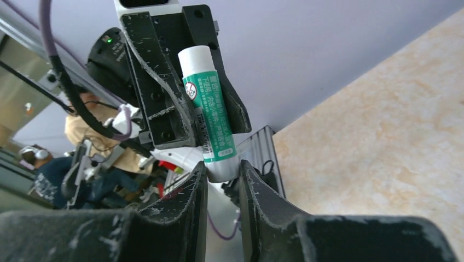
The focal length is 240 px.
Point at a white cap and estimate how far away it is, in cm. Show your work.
Location: (195, 58)
Opposite edges: (180, 64), (211, 56)
Size in pixels = √((211 - 180)² + (64 - 56)²) = 32 px
Real size ≈ 1.7 cm
Distance from the camera = focal length · real size / size in pixels = 240 · 1.7 / 32 = 12.8 cm
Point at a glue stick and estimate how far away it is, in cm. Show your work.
Location: (200, 78)
Opposite edges: (192, 47), (227, 180)
Size in pixels = √((227 - 192)² + (180 - 47)²) = 138 px
Real size ≈ 7.3 cm
Distance from the camera = focal length · real size / size in pixels = 240 · 7.3 / 138 = 12.7 cm
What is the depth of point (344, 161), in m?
0.52
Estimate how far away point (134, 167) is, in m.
1.49
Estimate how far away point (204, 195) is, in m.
0.13
